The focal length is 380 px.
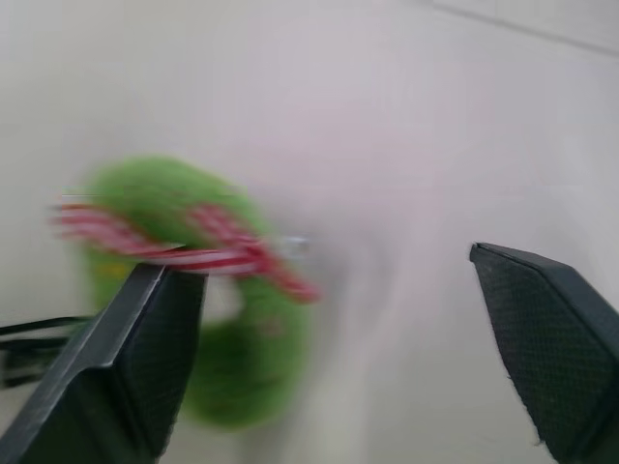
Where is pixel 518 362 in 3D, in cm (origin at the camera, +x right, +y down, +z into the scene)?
(4.4, 2.8, 7.9)

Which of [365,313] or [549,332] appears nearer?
[549,332]

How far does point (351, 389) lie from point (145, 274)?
70 mm

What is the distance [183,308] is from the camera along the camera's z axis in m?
0.076

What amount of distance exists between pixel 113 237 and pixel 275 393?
0.174 feet

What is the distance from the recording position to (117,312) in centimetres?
6.2

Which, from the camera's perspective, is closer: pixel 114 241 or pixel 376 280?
pixel 114 241

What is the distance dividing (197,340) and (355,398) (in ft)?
0.171

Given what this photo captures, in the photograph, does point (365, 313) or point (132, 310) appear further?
point (365, 313)

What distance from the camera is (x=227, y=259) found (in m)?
0.079

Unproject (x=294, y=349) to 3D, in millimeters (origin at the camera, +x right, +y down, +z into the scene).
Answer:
(-3, 31, 99)

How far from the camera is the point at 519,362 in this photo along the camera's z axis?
79 millimetres

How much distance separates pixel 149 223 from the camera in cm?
8.0

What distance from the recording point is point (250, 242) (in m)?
0.081

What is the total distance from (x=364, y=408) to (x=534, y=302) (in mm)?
57

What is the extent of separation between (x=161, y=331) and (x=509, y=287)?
2.82 inches

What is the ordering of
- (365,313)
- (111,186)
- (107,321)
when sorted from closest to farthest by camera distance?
(107,321) < (111,186) < (365,313)

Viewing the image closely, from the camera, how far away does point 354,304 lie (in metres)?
0.123

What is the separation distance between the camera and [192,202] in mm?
83

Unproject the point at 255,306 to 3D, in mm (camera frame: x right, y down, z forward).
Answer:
(-11, 18, 90)

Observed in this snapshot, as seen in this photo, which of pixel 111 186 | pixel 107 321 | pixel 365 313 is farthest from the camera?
pixel 365 313

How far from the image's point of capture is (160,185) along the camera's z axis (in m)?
0.085
